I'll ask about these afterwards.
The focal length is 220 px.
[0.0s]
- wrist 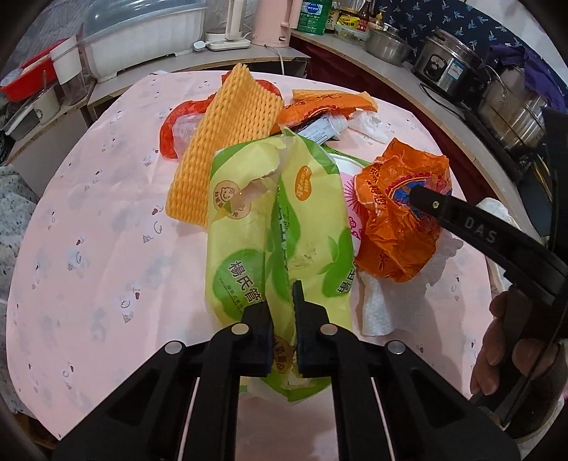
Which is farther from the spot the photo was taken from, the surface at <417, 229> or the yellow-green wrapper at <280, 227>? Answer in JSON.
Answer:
{"answer": "surface at <417, 229>"}
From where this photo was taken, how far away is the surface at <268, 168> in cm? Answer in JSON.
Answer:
{"answer_cm": 11.0}
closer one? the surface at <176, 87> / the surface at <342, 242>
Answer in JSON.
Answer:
{"answer": "surface at <342, 242>"}
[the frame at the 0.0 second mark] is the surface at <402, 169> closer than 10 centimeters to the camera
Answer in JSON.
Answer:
{"answer": false}
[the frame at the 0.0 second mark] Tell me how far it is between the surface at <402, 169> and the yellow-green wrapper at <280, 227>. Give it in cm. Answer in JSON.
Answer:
{"answer_cm": 14.6}
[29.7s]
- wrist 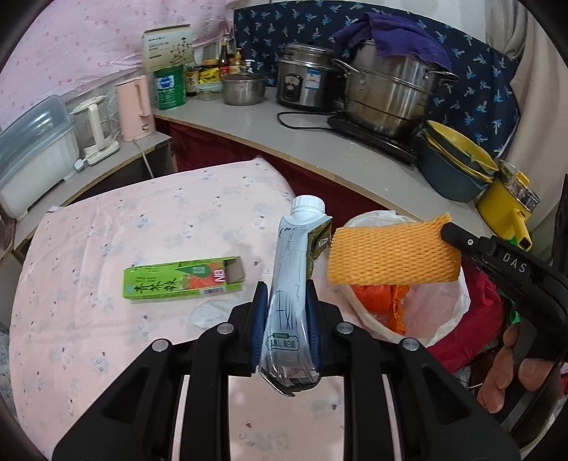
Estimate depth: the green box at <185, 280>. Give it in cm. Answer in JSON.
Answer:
{"answer_cm": 25.2}
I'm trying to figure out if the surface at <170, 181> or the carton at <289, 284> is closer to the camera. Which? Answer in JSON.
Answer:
{"answer": "carton at <289, 284>"}
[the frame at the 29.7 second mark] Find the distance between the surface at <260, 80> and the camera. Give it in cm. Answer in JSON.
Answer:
{"answer_cm": 67.6}
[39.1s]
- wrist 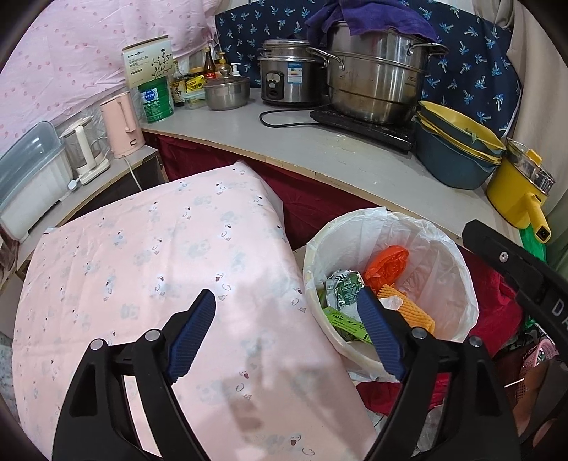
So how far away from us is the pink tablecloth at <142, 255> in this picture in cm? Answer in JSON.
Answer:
{"answer_cm": 29.4}
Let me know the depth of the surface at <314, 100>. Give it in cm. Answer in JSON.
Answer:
{"answer_cm": 67.7}
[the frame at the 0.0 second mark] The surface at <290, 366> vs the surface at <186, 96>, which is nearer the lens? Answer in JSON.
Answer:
{"answer": "surface at <290, 366>"}
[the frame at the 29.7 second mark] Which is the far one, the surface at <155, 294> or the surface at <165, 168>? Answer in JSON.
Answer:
{"answer": "surface at <165, 168>"}
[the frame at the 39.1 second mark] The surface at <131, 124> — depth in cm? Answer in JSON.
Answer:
{"answer_cm": 55.9}
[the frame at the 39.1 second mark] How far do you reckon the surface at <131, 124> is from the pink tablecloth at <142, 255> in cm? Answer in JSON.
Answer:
{"answer_cm": 58.1}
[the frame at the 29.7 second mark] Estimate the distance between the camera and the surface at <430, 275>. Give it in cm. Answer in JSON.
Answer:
{"answer_cm": 16.1}
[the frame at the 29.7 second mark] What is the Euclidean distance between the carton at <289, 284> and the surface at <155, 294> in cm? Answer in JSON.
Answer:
{"answer_cm": 21.5}
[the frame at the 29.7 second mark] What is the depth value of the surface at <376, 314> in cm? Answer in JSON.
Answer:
{"answer_cm": 37.5}
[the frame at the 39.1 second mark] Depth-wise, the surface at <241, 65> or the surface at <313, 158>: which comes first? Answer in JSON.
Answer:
{"answer": "surface at <313, 158>"}
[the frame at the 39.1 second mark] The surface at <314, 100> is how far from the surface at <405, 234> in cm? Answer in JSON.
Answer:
{"answer_cm": 59.2}
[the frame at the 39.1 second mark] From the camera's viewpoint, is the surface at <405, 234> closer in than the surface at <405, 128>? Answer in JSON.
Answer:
{"answer": true}
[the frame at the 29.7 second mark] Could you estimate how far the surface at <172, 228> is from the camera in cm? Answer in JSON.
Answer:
{"answer_cm": 33.4}
